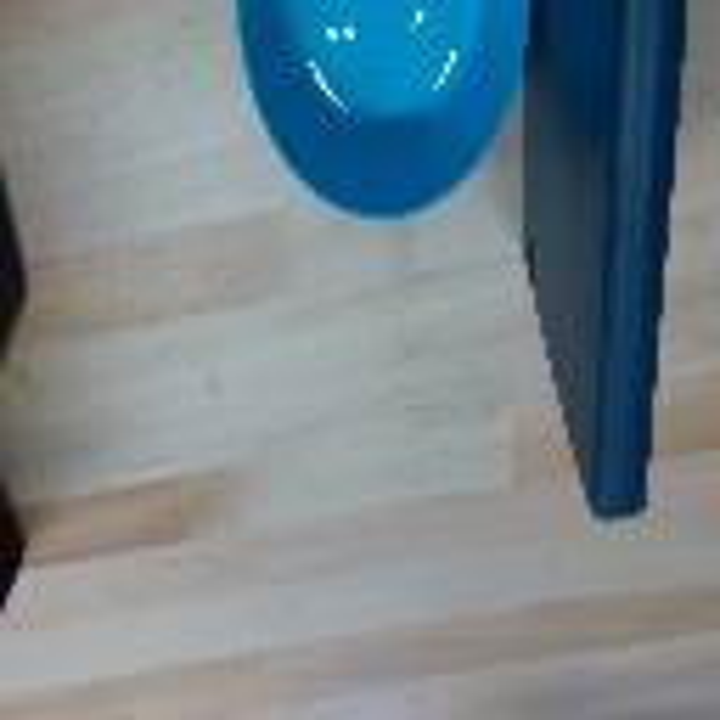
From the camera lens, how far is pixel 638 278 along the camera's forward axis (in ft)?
0.67

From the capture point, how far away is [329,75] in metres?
0.30

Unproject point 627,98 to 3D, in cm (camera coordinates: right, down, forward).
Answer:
(7.2, -5.2, 18.9)

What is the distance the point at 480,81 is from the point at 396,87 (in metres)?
0.04

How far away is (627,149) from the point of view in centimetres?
19.3

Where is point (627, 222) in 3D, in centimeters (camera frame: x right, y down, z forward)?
(7.6, -2.9, 20.0)

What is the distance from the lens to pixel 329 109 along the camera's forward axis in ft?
1.00

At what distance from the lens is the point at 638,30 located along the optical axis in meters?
0.18

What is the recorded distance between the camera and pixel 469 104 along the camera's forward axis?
11.77 inches

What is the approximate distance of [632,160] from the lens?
0.19 m

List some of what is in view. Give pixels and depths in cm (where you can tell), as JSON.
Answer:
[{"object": "blue bowl", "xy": [385, 92], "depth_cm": 30.7}, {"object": "upright dark blue panel", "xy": [604, 239]}]

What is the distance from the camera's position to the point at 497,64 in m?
0.29
